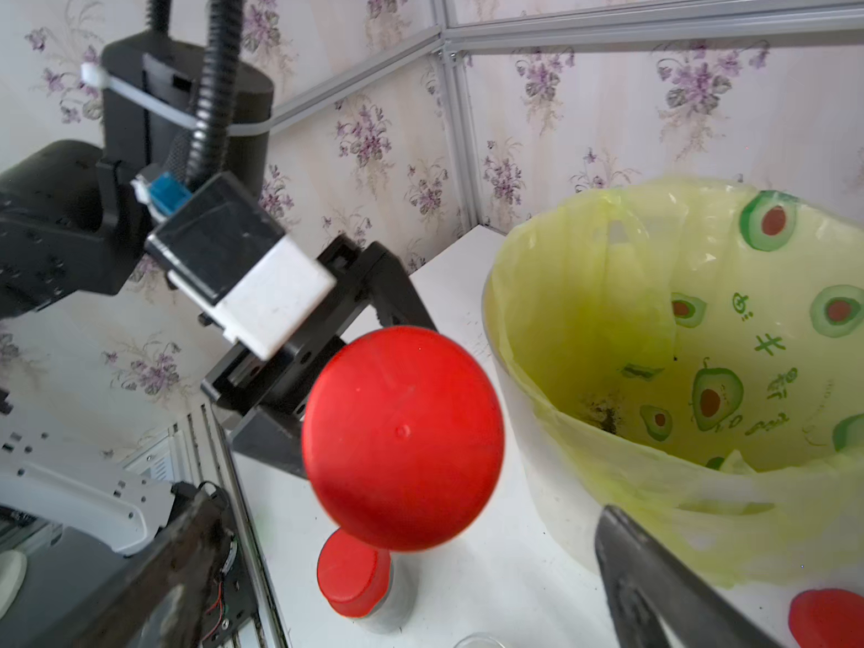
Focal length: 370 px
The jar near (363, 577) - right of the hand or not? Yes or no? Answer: no
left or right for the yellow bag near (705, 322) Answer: right
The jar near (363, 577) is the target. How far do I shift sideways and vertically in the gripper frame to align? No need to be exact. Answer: left 0.04 metres and down 0.27 metres
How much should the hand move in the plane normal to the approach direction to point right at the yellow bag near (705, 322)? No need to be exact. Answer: right 0.29 metres and down 0.08 metres
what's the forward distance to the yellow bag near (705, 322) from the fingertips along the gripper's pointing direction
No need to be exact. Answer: 0.26 metres
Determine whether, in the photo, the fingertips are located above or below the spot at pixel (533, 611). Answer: above
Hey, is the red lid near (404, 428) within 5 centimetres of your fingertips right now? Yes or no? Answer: yes
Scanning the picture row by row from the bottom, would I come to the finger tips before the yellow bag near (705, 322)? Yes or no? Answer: yes
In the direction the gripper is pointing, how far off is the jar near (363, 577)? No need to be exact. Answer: 0.15 metres
